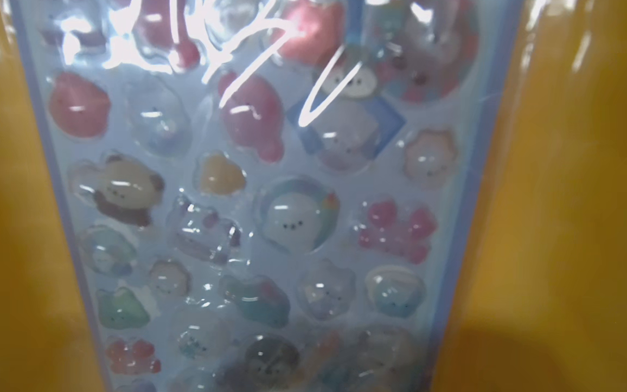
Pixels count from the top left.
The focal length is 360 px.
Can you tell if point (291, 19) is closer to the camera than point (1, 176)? yes
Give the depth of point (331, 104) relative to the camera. 7.4 centimeters
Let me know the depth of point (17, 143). 8.8 centimeters
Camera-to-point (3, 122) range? 8.5 centimeters
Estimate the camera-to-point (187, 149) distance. 8.1 centimeters
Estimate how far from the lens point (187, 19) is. 6.9 centimeters
